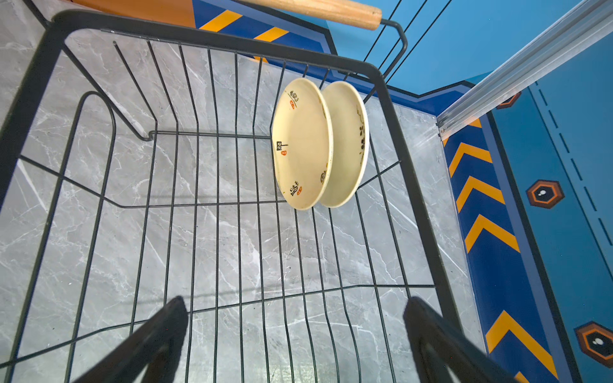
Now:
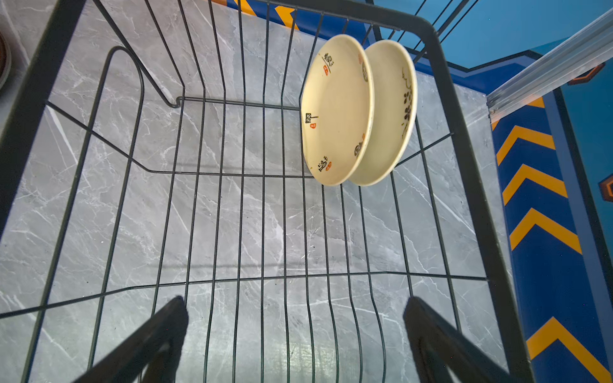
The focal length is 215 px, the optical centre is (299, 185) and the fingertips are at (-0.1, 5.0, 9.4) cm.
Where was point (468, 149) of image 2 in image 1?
[411, 174]
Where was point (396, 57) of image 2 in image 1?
[350, 96]
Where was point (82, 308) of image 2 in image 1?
[47, 358]
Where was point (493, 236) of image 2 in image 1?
[435, 248]
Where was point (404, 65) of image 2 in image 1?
[357, 104]
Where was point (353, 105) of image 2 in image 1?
[317, 136]
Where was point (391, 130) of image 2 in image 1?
[350, 158]
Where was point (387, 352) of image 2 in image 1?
[362, 362]
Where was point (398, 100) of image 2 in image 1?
[355, 132]
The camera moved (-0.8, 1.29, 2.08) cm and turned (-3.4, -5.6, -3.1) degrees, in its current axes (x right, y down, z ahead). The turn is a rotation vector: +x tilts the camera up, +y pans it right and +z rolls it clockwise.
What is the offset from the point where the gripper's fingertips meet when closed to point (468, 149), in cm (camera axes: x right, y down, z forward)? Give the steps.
Same point in image 1: (411, 174)
Lens distortion: small
Corrected for the turn = (411, 174) rotated by (3.4, 5.6, 3.1) degrees = (441, 167)
Disparity in x = 441 - 468 = -27 px
Pixels from centre = 441 - 299 = 142 px
Depth = (focal length * move right - pixels from centre * move ahead) / disparity = (215 * (-0.8) - 142 * 2.08) / (-27) = (-172 - 295.36) / (-27) = -467.36 / (-27) = 17.3 cm
Right of the camera: about 13.6 cm
Down from the camera: about -2.7 cm
From the fingertips = (right, down, depth) - fingertips = (13.6, -2.7, 17.3) - (-0.1, 5.0, 9.4) = (13.7, -7.7, 7.9) cm
Between the fingers? no
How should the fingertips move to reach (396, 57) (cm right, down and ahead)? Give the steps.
Same point in image 1: (350, 96)
Lens distortion: small
Corrected for the turn = (350, 96) rotated by (3.4, 5.6, 3.1) degrees = (380, 81)
Disparity in y = 81 - 57 = 24 px
Pixels from centre = 81 - 185 = -104 px
Depth = (focal length * move down - pixels from centre * move ahead) / disparity = (215 * 1.29 - (-104) * 2.08) / 24 = (277.35 - (-216.32)) / 24 = 493.67 / 24 = 20.6 cm
Right of the camera: about 9.3 cm
Down from the camera: about -11.6 cm
From the fingertips = (right, down, depth) - fingertips = (9.3, -11.6, 20.6) - (-0.1, 5.0, 9.4) = (9.4, -16.6, 11.2) cm
Between the fingers? no
